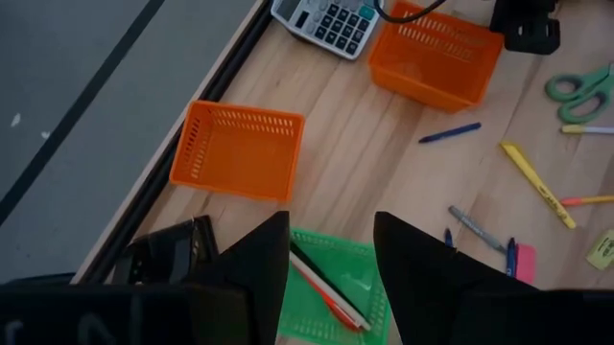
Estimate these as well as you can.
- Please report the distance between the lens and the red pen seen at column 326, row 289. Report lengths in inches. Answer in a sentence.
- The depth is 14.7 inches.
- Could you estimate how far the spot at pixel column 358, row 75 is from the camera, in inches? Tell me briefly.
- 18.2 inches.
- Looking at this photo, is the spot at pixel column 461, row 220 farther from the camera than the spot at pixel column 85, row 249? Write 1 for yes and 0 for no.
- 0
- how far is the red pen seen at column 326, row 289 from the spot at pixel column 461, row 220 in real life
Report lengths in inches. Tell me briefly.
- Around 7.8 inches, point to point.
- What is the Euclidean distance between the spot at pixel column 514, row 147 and the spot at pixel column 157, row 281, in inches? Tell me briefly.
- About 19.1 inches, straight-line.
- The spot at pixel column 358, row 75 from the spot at pixel column 110, row 214, distance, in inches? Answer in a sentence.
- They're about 47.0 inches apart.
- The spot at pixel column 110, row 214 or the spot at pixel column 514, row 147, which one's closer? Tell me briefly.
- The spot at pixel column 514, row 147, it seems.
- between the spot at pixel column 485, row 147 and the spot at pixel column 157, row 281 which is further from camera
Tell me briefly.
- The spot at pixel column 485, row 147, I'd say.
